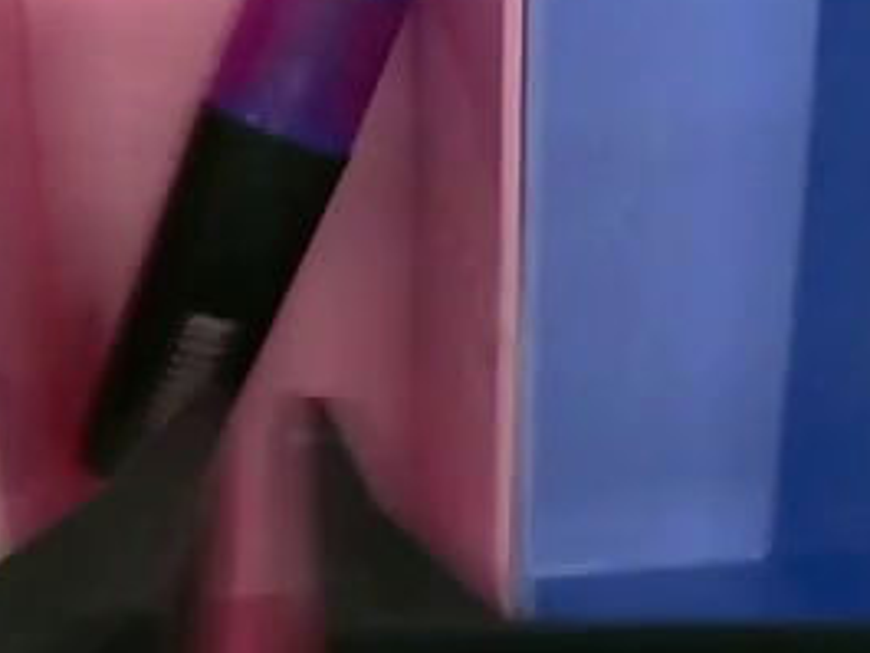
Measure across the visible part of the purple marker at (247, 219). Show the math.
True span ≈ 2.5 cm
Edge pixels: (170, 188), (307, 243)
Span in pixels = sqrt((307 - 170)^2 + (243 - 188)^2) = 148 px
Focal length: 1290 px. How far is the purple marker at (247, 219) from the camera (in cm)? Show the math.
Distance from the camera = focal length * true span / span in pixels = 1290 * 2.5 / 148 = 21.8 cm
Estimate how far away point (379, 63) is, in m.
0.22
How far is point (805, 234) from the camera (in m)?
0.24
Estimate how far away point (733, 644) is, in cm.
3.5
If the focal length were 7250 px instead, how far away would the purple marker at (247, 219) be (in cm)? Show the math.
Distance from the camera = focal length * true span / span in pixels = 7250 * 2.5 / 148 = 122.5 cm
